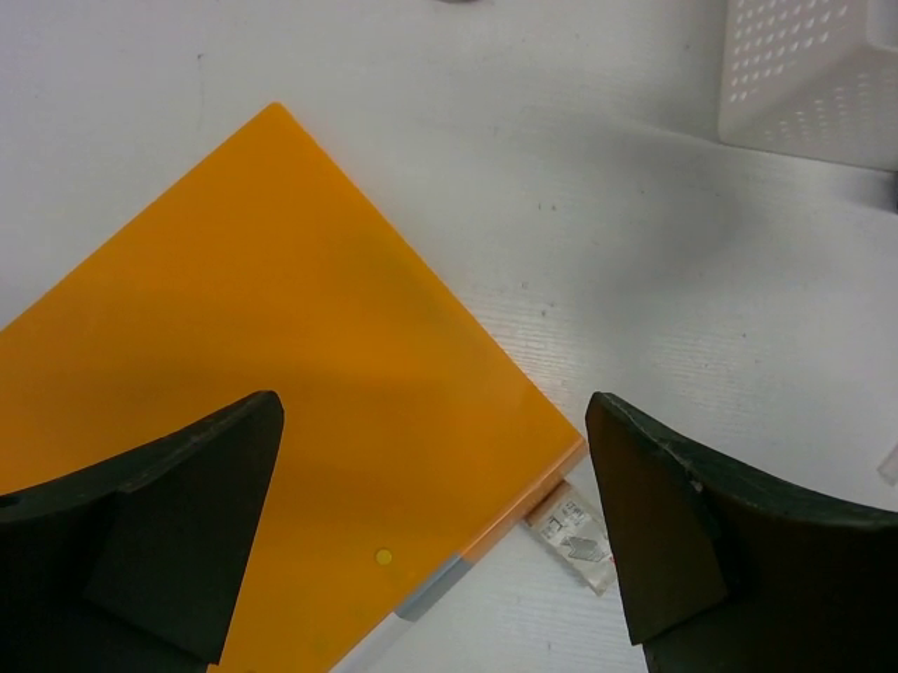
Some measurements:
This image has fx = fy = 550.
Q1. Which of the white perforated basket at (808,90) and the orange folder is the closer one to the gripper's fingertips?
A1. orange folder

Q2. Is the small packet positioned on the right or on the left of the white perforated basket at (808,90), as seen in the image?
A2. left

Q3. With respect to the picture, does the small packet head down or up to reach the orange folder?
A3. up

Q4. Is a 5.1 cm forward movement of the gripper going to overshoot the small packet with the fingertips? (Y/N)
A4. Y.

